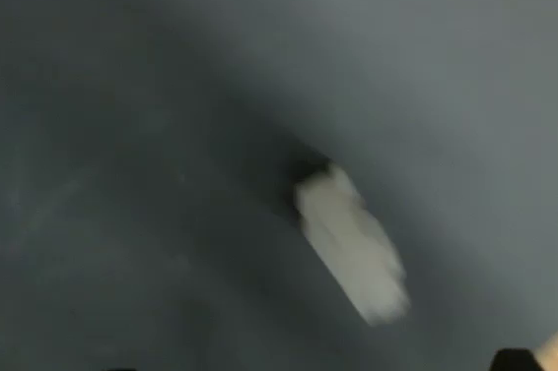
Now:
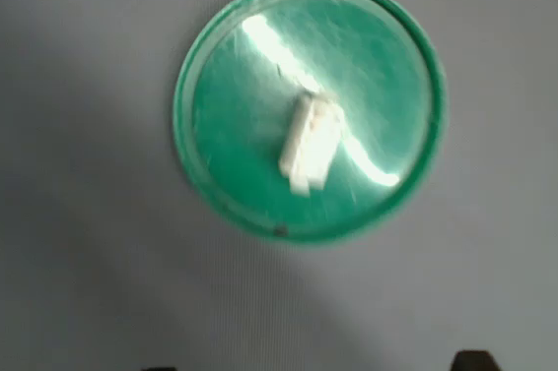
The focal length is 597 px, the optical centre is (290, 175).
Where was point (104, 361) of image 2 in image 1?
out of view
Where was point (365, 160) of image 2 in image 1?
out of view
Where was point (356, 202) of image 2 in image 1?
out of view
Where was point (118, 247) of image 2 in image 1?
out of view
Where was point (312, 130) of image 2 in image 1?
out of view
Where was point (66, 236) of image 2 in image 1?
out of view
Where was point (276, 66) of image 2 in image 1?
out of view
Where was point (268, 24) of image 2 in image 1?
out of view
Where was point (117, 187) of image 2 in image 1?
out of view
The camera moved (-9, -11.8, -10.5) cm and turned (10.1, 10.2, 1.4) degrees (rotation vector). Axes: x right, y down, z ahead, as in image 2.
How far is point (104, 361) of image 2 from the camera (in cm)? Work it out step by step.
Match in image 1: out of view, so can't triangulate
Estimated depth ≈ 21.1 cm
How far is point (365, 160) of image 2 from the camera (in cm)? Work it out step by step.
Match in image 1: out of view, so can't triangulate
Estimated depth ≈ 21.1 cm
